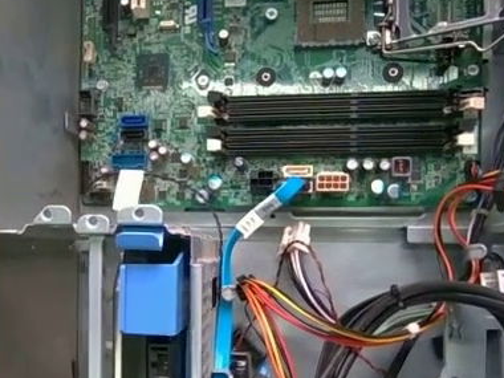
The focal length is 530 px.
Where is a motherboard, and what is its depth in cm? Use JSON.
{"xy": [255, 56], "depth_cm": 32.4}
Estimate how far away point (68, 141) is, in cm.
32.9
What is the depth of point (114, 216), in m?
0.343
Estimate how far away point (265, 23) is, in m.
0.322
